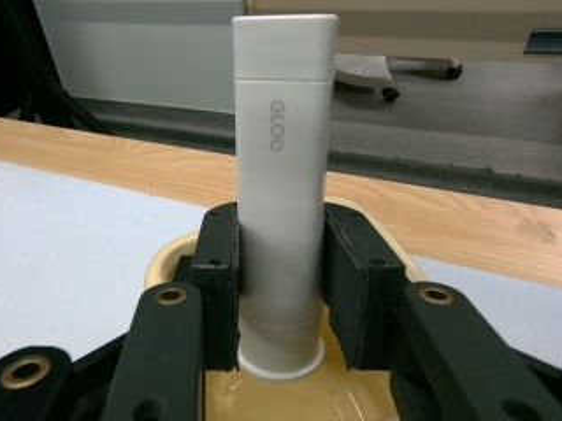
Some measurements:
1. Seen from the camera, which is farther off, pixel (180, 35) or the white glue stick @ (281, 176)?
Pixel (180, 35) is more distant.
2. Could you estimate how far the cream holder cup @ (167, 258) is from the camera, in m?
I'd say 0.127 m.
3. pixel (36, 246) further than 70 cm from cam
no
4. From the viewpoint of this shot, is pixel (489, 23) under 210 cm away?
yes
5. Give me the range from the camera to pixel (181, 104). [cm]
Estimated at 154.9 cm.
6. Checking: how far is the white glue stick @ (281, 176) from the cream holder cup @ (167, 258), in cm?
Roughly 6.3 cm.
